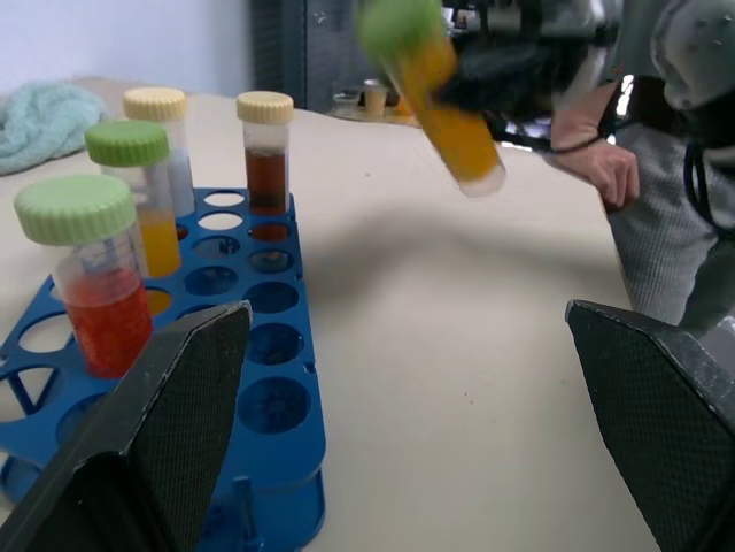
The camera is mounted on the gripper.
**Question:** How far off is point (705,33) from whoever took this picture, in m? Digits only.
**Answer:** 0.251

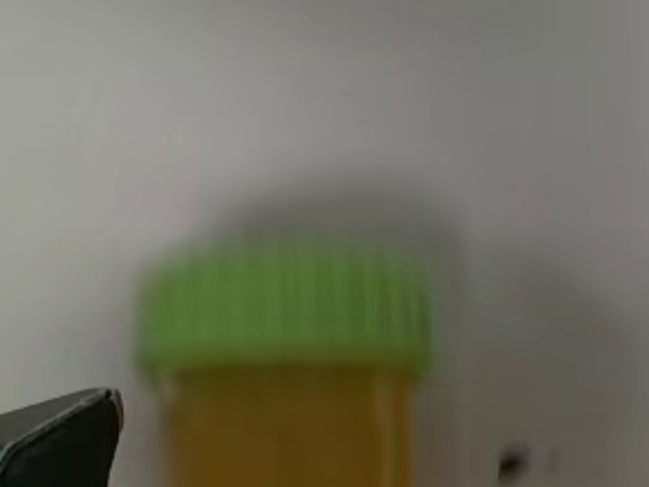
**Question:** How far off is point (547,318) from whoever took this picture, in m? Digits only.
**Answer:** 0.120

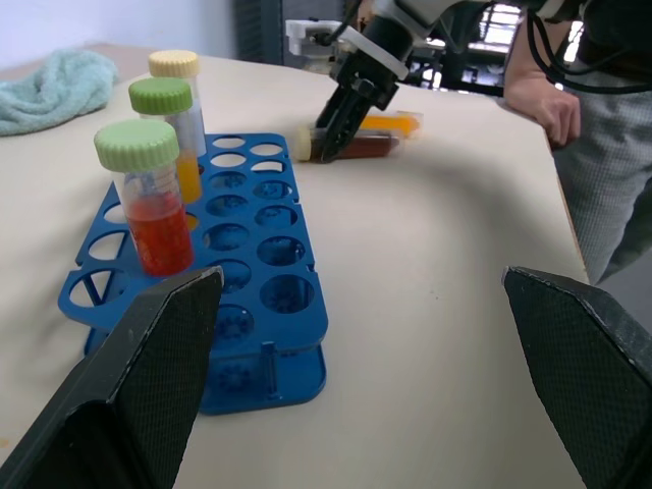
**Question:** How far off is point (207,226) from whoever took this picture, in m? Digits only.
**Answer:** 0.245

